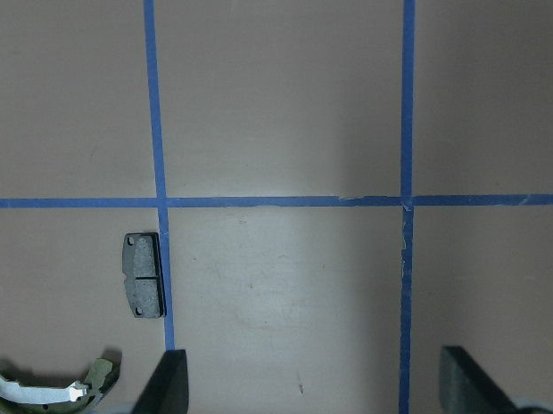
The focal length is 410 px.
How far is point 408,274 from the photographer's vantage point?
1.302ft

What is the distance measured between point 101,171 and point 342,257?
25.9cm

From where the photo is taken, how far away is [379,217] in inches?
15.48

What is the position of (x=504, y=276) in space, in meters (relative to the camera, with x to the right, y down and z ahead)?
(0.213, 0.065, 0.386)

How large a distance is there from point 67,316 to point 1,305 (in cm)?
7.9

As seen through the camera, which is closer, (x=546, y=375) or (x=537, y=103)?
(x=537, y=103)

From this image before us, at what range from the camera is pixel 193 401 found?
44.5 cm

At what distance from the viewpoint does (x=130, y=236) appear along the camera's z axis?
0.424 metres

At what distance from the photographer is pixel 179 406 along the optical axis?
134mm

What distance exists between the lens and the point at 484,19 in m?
0.359

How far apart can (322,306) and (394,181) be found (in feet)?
0.466

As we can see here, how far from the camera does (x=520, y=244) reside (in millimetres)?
380

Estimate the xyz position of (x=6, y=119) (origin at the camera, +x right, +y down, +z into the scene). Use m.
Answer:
(-0.279, -0.091, 0.429)

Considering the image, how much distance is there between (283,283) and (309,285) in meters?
0.027

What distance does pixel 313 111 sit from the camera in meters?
0.388

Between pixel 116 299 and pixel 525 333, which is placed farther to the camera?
pixel 116 299

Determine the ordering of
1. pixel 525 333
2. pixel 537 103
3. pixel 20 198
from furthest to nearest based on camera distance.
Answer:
pixel 20 198 → pixel 525 333 → pixel 537 103

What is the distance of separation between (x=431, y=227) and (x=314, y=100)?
0.162m

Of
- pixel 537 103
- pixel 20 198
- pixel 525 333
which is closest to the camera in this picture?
pixel 537 103

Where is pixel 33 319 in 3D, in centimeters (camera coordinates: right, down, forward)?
(-26.8, 12.4, 45.6)

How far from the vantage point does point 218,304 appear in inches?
16.77

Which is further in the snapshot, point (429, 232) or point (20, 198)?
point (20, 198)

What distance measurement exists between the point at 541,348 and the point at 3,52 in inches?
23.85
